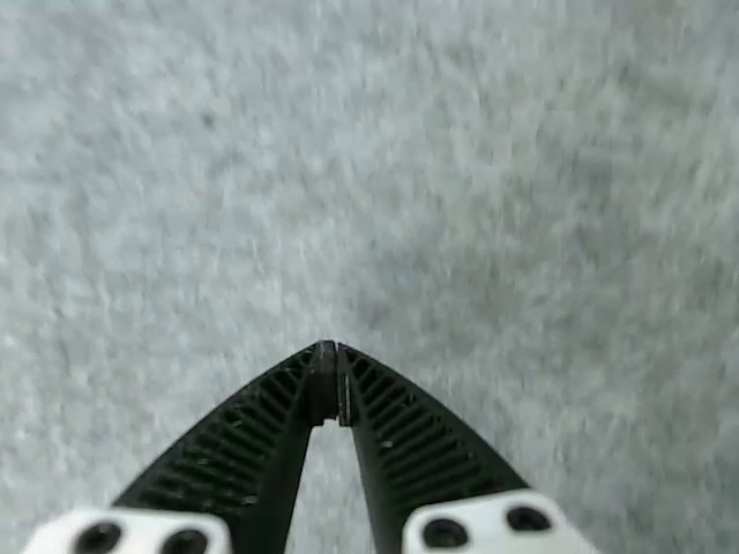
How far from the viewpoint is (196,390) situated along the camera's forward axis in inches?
6.01

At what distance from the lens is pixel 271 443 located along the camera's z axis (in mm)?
96

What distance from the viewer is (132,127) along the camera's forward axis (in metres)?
0.15

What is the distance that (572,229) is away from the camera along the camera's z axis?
0.473 feet

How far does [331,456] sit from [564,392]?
68 millimetres

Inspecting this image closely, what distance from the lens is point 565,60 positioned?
5.62 inches

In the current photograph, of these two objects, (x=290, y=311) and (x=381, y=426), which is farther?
(x=290, y=311)

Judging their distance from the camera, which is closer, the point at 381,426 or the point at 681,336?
the point at 381,426

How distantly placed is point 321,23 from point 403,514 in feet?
0.41

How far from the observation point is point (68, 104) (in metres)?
0.15

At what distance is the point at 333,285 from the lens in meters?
0.15

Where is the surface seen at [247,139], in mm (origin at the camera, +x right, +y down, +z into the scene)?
(-30, -37, 148)

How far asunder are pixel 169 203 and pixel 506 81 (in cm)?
10.0

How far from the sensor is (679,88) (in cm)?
14.1

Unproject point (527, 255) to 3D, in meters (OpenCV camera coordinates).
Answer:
(0.047, -0.004, 0.145)

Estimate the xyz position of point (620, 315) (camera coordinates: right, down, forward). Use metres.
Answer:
(0.072, 0.012, 0.145)

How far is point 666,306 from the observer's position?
0.14 metres

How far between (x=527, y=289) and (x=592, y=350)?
0.03m

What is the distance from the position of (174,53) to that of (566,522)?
146mm

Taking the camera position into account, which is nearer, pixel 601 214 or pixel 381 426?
pixel 381 426
